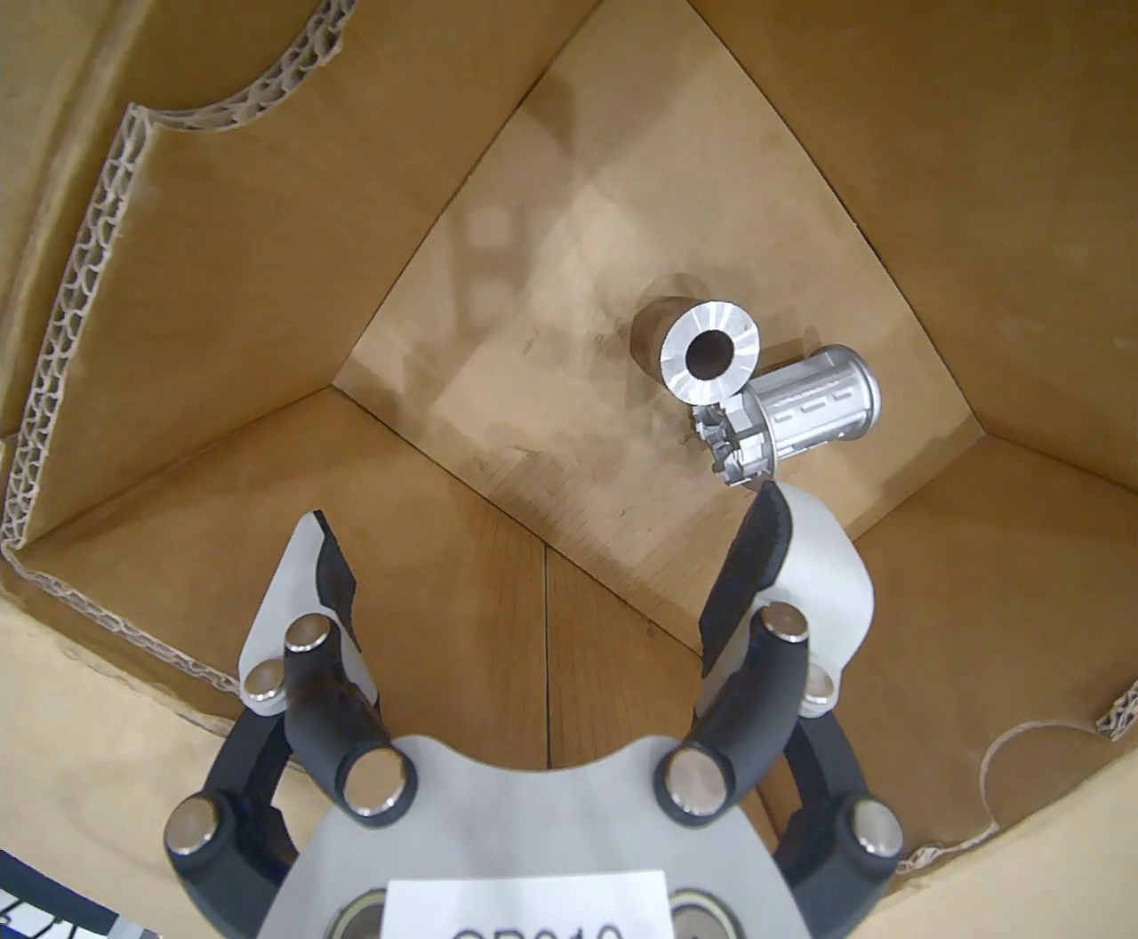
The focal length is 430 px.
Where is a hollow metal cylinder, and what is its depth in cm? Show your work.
Position in the image: (701, 350)
Edge pixels: (690, 404), (698, 302)
Size in the image = √((698 − 690)² + (404 − 302)²) = 102 px
Real size ≈ 4.3 cm
Distance = focal length × real size / size in the image = 430 × 4.3 / 102 = 18.1 cm
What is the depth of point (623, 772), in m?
0.061
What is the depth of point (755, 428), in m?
0.200
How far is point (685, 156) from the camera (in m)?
0.180
